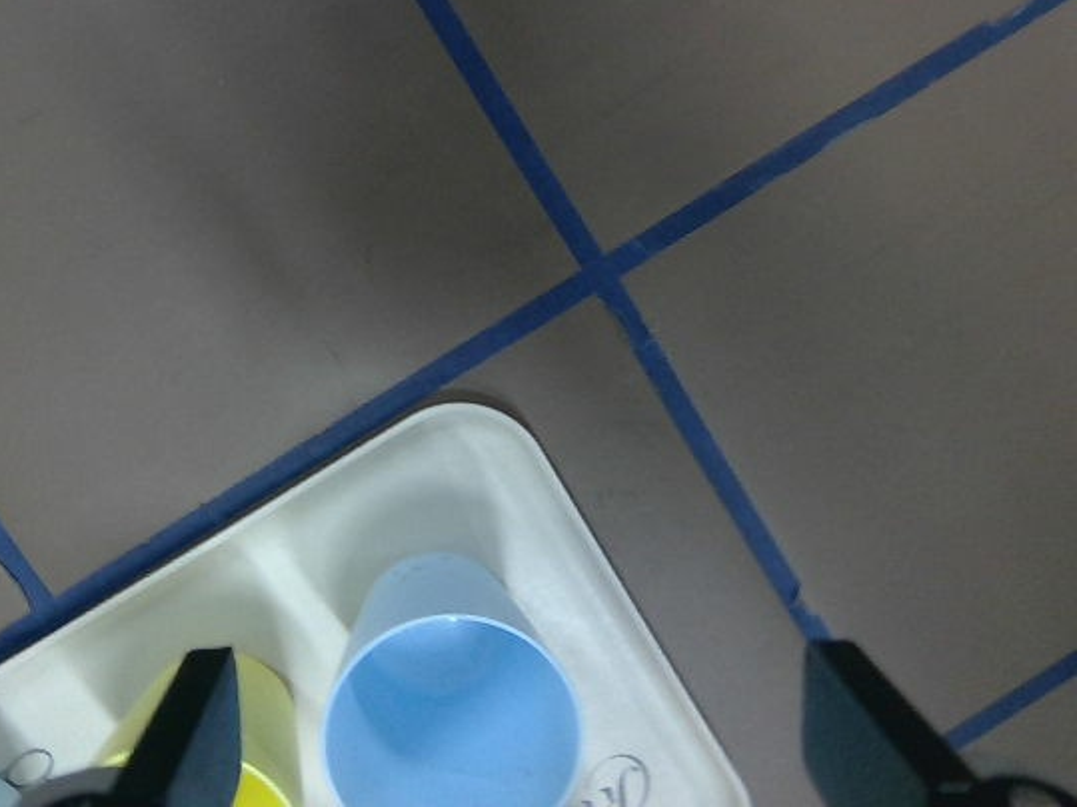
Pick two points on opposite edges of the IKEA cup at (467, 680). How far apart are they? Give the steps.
Actual span ≈ 7.4 cm
Edge pixels: (338, 680), (566, 680)
Span in the image = 566 - 338 = 228 px
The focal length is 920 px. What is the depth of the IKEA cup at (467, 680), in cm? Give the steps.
Depth = focal length * actual span / span in the image = 920 * 7.4 / 228 = 29.9 cm
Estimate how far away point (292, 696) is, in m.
0.341
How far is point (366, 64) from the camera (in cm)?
32.3
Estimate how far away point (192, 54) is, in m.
0.319
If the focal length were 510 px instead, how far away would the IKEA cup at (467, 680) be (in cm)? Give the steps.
Depth = focal length * actual span / span in the image = 510 * 7.4 / 228 = 16.6 cm
